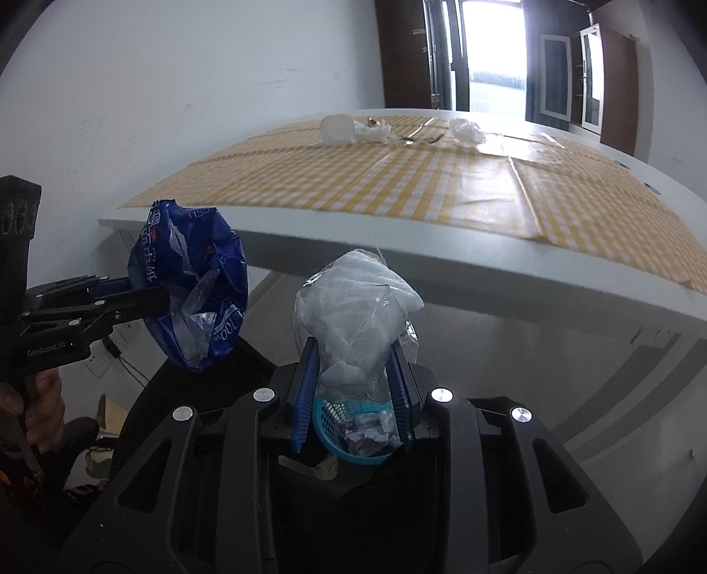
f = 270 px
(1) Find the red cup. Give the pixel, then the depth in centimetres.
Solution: Not in view.
